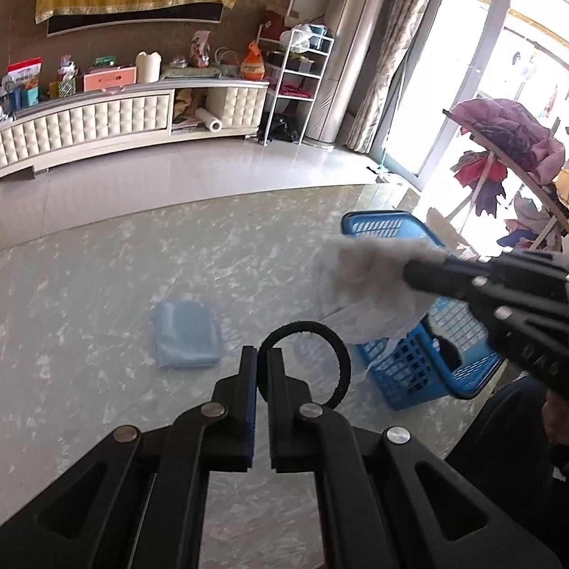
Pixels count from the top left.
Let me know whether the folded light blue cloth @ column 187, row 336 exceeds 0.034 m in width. Yes
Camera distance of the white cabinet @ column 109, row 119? Approximately 109.9 cm
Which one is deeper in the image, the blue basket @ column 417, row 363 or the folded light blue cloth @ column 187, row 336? The folded light blue cloth
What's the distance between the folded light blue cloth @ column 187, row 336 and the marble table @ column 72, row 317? Approximately 15.6 cm
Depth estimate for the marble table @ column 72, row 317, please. Approximately 30.0 cm
